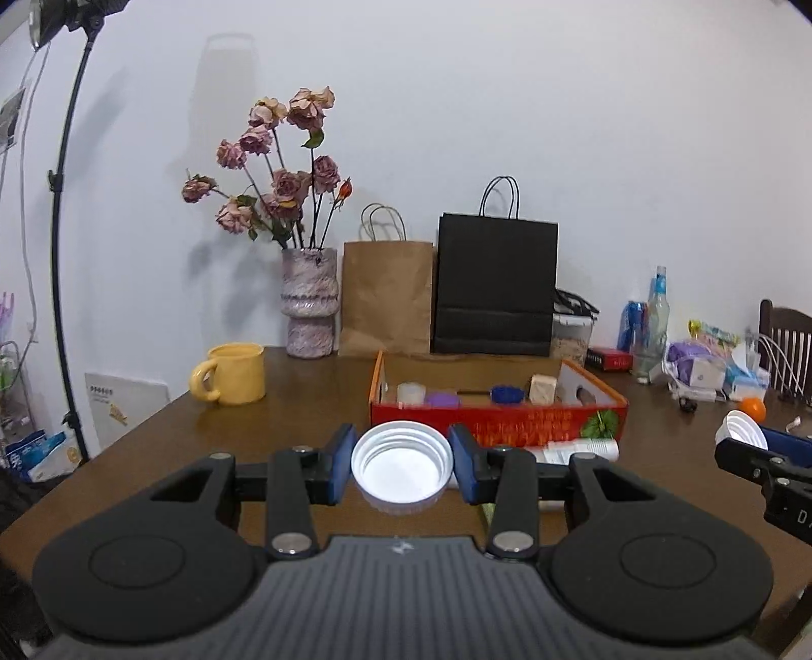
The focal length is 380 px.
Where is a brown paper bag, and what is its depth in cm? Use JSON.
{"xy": [388, 299], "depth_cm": 83.3}
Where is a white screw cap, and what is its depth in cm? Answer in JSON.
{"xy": [402, 469], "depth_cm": 13.2}
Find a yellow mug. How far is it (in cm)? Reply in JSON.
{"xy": [231, 373], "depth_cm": 53.6}
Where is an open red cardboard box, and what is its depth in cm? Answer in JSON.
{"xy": [500, 421], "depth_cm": 41.8}
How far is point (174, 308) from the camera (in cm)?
93.5
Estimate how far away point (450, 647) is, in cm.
3.7
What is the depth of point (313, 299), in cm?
78.9
